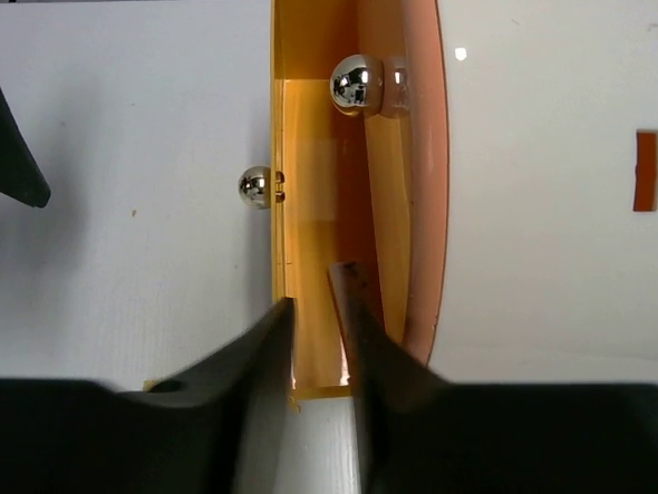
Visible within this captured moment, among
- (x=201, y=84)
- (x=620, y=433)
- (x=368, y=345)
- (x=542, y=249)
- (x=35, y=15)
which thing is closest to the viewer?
(x=620, y=433)

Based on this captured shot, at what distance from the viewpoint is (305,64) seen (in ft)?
0.84

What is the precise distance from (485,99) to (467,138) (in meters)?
0.01

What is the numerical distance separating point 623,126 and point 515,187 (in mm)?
35

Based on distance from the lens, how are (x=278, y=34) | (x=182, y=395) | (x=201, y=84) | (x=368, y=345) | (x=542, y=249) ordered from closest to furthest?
(x=182, y=395), (x=368, y=345), (x=542, y=249), (x=278, y=34), (x=201, y=84)

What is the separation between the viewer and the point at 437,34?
0.12m

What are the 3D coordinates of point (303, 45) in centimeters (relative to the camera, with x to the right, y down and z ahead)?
(-1.4, -11.4, 25.0)

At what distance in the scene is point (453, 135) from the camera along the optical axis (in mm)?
113

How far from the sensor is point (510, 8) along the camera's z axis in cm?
12.2

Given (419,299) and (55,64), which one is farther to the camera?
(55,64)

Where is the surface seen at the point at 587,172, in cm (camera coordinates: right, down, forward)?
(6.9, -2.0, 11.6)

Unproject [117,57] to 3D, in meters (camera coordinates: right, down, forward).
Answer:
(-0.210, -0.188, 0.440)

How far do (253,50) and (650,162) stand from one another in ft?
1.33

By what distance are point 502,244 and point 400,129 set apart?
0.05 metres

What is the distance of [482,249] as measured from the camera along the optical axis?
117 mm

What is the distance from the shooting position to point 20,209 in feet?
1.23

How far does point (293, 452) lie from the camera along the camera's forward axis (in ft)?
1.00

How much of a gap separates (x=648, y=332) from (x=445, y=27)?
0.374ft

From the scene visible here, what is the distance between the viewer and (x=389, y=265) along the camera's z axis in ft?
0.52

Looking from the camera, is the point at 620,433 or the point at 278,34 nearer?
the point at 620,433

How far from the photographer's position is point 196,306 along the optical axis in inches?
13.63

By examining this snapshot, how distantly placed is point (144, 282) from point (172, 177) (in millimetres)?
97

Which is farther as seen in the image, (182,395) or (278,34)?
(278,34)
